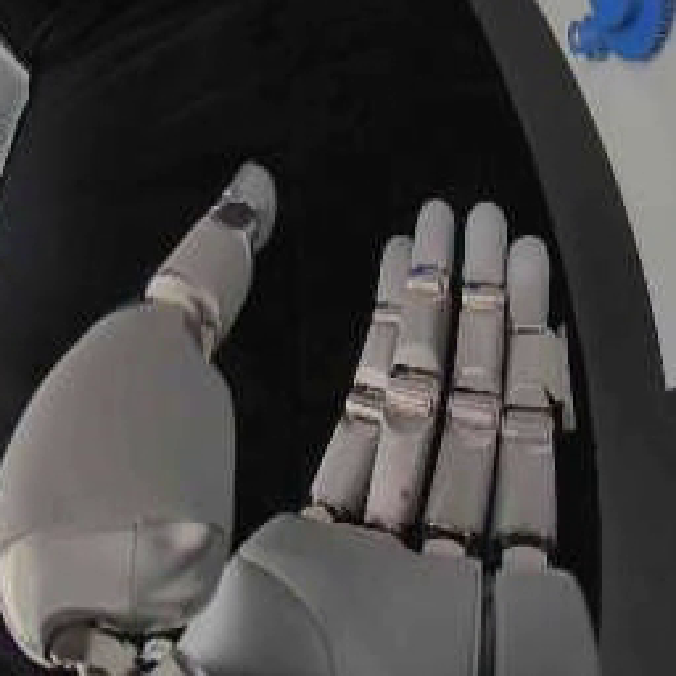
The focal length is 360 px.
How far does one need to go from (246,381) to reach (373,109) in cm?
48.0

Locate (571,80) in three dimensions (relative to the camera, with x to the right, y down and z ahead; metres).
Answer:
(0.168, -0.138, 0.195)

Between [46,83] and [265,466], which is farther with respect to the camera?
[46,83]

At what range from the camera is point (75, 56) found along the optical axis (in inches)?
38.23

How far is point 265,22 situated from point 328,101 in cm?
32.5

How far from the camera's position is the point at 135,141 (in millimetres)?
763

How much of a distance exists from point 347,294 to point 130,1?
1312mm

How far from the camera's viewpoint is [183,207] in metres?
0.682

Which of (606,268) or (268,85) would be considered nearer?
(606,268)

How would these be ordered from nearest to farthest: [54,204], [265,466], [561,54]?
[561,54] < [265,466] < [54,204]

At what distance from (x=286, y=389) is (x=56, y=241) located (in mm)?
739

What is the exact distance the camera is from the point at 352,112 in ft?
2.143

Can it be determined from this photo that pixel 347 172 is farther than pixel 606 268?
Yes

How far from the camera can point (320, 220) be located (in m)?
0.621

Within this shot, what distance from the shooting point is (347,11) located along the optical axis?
2.352 feet

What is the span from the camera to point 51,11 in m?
0.896

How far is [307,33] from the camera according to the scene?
725mm

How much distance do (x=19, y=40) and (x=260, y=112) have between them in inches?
52.30

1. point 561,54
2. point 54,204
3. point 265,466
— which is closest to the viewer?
point 561,54

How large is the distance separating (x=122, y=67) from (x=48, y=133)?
0.345 metres

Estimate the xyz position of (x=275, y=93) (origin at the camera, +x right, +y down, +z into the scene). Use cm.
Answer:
(-12.8, -43.0, 70.1)

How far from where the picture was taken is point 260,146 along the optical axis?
67.9 cm

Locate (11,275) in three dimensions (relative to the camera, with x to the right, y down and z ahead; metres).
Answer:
(-0.963, -0.137, 0.767)
